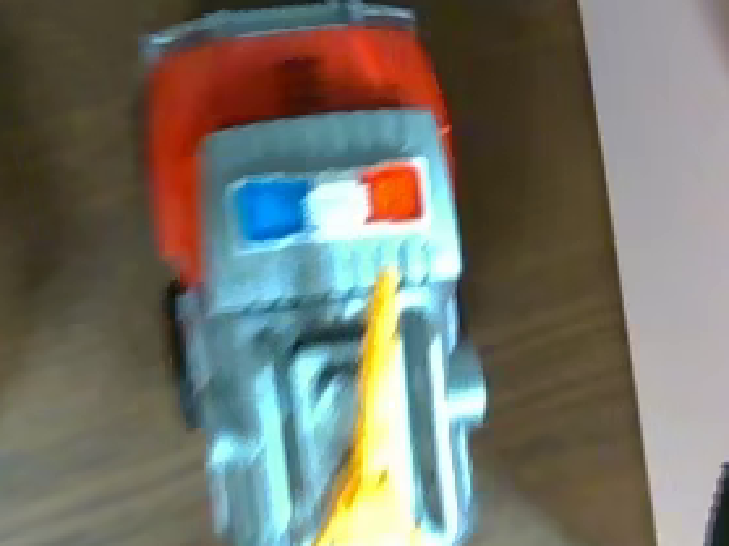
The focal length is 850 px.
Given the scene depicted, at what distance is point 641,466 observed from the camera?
0.762ft

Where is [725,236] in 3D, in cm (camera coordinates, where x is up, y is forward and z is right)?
(0.7, 16.1, 6.8)

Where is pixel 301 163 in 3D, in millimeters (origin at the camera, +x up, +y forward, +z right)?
(17, 128, -10)

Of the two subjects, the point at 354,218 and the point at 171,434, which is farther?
the point at 171,434

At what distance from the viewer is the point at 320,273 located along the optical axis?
0.429 feet

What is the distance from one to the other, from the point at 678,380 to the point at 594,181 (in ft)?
0.169

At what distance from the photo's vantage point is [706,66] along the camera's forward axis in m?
0.152

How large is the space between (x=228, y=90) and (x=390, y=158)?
1.30 inches

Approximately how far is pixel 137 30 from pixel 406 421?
0.353 feet

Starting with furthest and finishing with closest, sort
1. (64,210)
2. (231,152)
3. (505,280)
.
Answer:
1. (505,280)
2. (64,210)
3. (231,152)

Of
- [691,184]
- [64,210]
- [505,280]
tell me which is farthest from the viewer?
[505,280]

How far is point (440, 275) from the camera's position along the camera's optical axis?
13.5cm

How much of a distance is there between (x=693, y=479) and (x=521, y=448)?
42mm

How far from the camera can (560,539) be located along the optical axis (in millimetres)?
233

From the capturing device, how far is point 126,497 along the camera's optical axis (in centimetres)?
20.9

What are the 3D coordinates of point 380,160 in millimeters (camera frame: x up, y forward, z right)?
(17, 129, 2)

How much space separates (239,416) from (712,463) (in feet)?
0.365

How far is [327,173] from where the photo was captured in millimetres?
127

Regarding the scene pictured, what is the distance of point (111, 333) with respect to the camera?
200mm

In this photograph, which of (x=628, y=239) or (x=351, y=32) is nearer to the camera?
(x=351, y=32)

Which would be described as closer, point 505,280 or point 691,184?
point 691,184

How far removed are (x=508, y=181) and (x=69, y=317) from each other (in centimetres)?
10.9

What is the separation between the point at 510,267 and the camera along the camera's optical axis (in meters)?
0.213
